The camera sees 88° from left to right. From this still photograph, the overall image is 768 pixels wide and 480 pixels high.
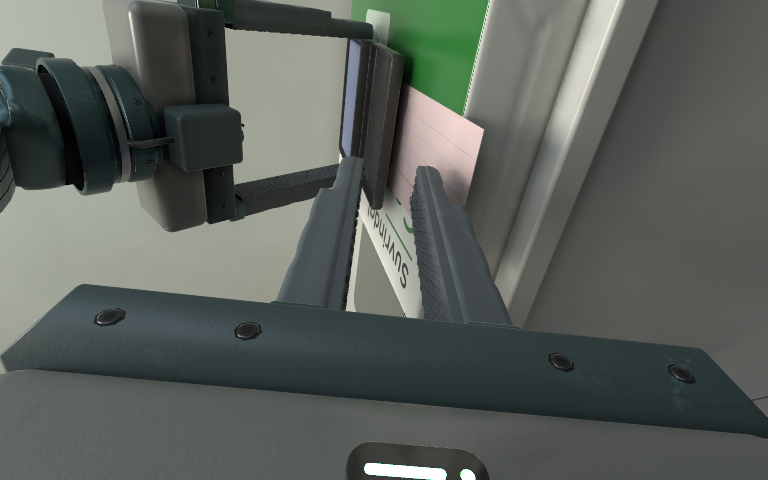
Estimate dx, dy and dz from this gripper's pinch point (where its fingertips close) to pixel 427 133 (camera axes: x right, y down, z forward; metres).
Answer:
(0.024, -0.034, 0.030)

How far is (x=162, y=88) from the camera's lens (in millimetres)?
214

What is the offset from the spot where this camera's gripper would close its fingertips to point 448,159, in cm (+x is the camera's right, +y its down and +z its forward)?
(3.2, -1.3, 0.4)

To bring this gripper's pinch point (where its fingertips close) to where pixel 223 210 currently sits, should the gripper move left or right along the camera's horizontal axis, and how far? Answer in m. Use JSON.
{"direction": "left", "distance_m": 0.112}

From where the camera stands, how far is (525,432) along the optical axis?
0.060 metres

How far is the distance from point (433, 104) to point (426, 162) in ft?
0.108

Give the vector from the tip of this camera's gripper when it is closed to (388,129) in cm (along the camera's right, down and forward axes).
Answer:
(0.1, -4.6, 6.5)

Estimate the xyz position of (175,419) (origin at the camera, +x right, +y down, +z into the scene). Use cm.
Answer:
(-2.9, 2.5, 5.5)

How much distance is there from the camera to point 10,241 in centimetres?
61.9

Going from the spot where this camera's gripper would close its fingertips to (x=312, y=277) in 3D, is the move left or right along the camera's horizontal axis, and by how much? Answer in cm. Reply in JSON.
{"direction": "left", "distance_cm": 2.1}

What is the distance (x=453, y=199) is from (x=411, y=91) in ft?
0.308

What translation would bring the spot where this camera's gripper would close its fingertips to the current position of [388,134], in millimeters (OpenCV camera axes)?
(1, -43, 67)

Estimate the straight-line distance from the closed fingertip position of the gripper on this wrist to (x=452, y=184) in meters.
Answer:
0.034

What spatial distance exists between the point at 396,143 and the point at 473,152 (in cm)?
11.3

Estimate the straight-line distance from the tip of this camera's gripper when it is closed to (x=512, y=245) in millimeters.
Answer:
92

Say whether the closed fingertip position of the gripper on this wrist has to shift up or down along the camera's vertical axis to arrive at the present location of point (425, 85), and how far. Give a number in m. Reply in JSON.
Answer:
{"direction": "up", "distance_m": 0.063}

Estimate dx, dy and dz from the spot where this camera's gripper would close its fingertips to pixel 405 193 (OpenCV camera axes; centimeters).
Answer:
(1.3, -0.3, 6.8)

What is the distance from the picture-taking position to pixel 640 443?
2.41 inches

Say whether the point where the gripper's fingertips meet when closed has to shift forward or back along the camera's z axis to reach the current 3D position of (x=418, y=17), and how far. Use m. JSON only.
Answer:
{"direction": "forward", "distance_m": 0.040}

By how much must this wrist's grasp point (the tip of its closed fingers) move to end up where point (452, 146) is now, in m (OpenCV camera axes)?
(0.033, -0.019, 0.000)
